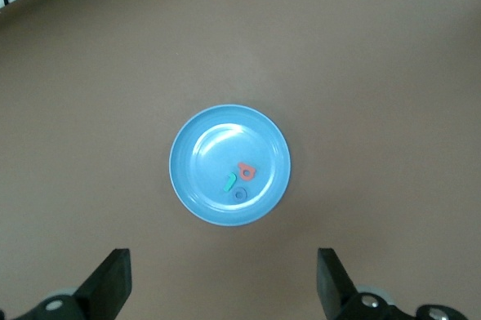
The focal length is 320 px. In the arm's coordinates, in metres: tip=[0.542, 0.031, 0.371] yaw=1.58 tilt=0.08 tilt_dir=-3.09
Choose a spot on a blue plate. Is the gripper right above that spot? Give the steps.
Blue plate: pixel (229, 154)
Spot straight below the gripper: (240, 171)
Gap right in the picture ≈ -0.019 m
Gap up in the picture ≈ 0.028 m
Picture right, in the arm's axes = (cos(yaw), sin(yaw)) = (cos(1.58), sin(1.58)) = (-0.009, 1.000)
Picture up, in the arm's axes = (-sin(yaw), cos(yaw)) = (-1.000, -0.009)
Move = gap right × picture right + gap up × picture up = -0.019 × (-0.009, 1.000) + 0.028 × (-1.000, -0.009) = (-0.028, -0.019) m
Goal = tip + move = (0.542, 0.031) + (-0.028, -0.019) = (0.514, 0.012) m
Length of the move = √((-0.028)² + (-0.019)²) = 0.034 m
Lined up (within 0.02 m)? 0.034 ≥ 0.02, so no
